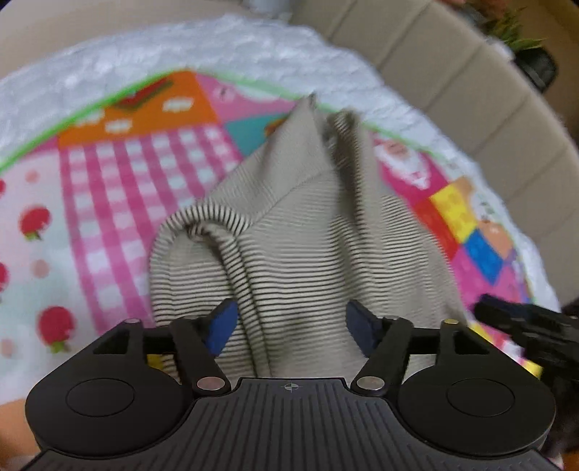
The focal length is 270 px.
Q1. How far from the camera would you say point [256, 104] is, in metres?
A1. It's roughly 0.317 m from the lens.

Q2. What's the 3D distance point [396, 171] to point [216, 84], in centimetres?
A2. Roughly 28.6 cm.

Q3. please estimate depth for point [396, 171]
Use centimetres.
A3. It's 38.0 cm away.

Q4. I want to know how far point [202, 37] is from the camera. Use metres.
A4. Estimated at 0.397 m.

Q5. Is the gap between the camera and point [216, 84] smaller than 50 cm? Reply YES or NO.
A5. YES

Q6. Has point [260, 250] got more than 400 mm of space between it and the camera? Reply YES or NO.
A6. NO

